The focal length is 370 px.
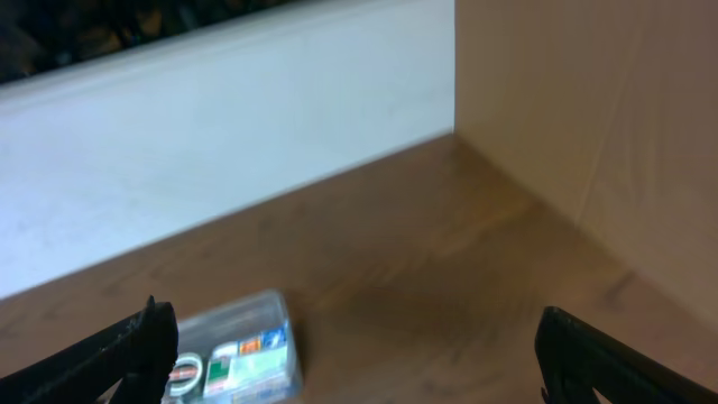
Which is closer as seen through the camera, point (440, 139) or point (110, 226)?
point (110, 226)

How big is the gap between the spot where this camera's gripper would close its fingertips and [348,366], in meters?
0.503

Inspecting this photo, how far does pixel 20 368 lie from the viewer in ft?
2.097

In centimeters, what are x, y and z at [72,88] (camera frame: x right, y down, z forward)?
(-47.8, -19.0, 60.8)

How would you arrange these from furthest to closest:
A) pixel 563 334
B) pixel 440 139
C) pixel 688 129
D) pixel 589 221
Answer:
pixel 440 139 > pixel 589 221 > pixel 688 129 > pixel 563 334

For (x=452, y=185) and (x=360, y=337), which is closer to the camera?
(x=360, y=337)

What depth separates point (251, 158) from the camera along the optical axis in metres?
0.799

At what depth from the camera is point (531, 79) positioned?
2.168 ft

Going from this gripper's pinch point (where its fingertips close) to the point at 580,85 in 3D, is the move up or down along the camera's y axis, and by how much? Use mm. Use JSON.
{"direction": "up", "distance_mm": 216}

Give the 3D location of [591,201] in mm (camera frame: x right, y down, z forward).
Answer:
(413, 2, 632)

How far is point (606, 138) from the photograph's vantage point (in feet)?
1.845

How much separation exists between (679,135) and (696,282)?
8.83 inches

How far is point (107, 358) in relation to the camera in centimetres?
7.0

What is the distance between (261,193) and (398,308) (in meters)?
0.432

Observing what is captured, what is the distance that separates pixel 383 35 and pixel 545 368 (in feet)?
2.536

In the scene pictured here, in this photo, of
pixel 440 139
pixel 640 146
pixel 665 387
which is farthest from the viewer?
pixel 440 139

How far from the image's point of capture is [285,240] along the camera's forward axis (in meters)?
0.769

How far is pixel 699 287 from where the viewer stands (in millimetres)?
522

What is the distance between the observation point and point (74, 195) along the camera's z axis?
700 mm

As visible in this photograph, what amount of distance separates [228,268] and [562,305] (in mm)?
606

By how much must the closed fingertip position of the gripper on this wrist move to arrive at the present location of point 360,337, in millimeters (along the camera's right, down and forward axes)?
(8, 183, 485)

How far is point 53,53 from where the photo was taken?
2.024ft

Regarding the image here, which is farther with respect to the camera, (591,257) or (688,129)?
(591,257)

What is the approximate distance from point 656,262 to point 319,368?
1.807ft

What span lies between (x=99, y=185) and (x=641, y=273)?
983 mm

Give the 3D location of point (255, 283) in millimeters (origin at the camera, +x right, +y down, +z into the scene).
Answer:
(-192, 159, 697)

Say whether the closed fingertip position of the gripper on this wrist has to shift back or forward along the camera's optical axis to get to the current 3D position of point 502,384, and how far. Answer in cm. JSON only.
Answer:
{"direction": "forward", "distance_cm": 39.9}
